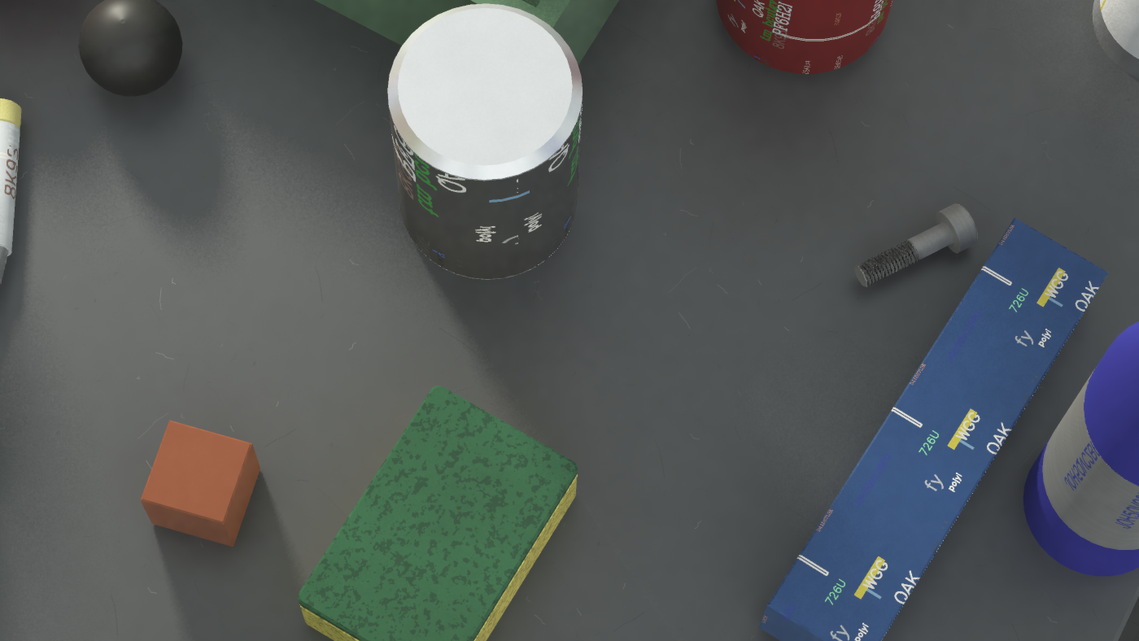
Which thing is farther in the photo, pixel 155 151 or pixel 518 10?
pixel 155 151

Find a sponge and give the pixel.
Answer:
(441, 530)

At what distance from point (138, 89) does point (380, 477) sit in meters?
0.203

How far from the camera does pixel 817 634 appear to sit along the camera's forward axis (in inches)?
37.02

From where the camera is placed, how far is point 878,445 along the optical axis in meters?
0.967

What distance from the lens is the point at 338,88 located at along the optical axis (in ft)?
3.471

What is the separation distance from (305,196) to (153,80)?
79 millimetres

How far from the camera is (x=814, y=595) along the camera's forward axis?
945mm

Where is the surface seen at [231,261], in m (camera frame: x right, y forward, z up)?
(-0.140, 1.029, 0.024)

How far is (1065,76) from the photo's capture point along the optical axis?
1066 mm

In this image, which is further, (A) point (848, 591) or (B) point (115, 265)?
(B) point (115, 265)

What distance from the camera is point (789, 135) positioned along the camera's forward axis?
1054 mm

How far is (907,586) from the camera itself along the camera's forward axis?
3.109 feet

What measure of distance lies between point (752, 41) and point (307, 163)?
0.195 metres

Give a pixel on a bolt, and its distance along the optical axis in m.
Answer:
(922,245), 1.022 m

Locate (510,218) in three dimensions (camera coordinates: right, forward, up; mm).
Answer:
(-23, 967, 40)

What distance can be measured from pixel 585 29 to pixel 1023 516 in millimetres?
271

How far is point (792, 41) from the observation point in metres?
1.032

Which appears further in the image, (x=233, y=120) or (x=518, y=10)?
(x=233, y=120)
